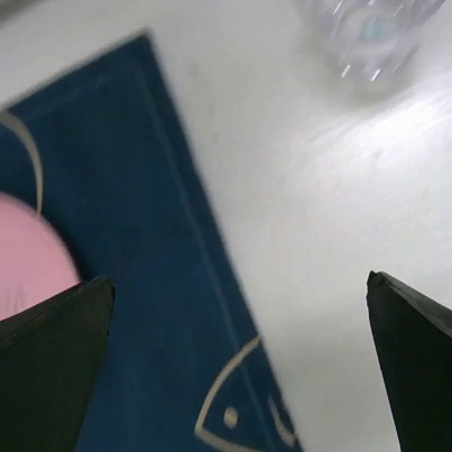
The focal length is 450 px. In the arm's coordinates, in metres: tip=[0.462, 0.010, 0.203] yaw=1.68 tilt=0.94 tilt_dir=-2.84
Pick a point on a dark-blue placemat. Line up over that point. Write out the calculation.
Dark-blue placemat: at (186, 416)
Spot straight below the gripper: (310, 263)
Gap right in the picture ≈ -0.096 m
Gap up in the picture ≈ -0.118 m
Picture right, in the arm's axes = (cos(yaw), sin(yaw)) = (cos(1.68), sin(1.68)) = (-0.109, 0.994)
Picture up, in the arm's axes = (-sin(yaw), cos(yaw)) = (-0.994, -0.109)
Move = gap right × picture right + gap up × picture up = -0.096 × (-0.109, 0.994) + (-0.118) × (-0.994, -0.109) = (0.128, -0.083) m
Goal = tip + move = (0.462, 0.010) + (0.128, -0.083) = (0.590, -0.073) m
Distance to move = √(0.128² + (-0.083)²) = 0.153 m
Already lined up (within 0.02 m)? 0.153 ≥ 0.02, so no
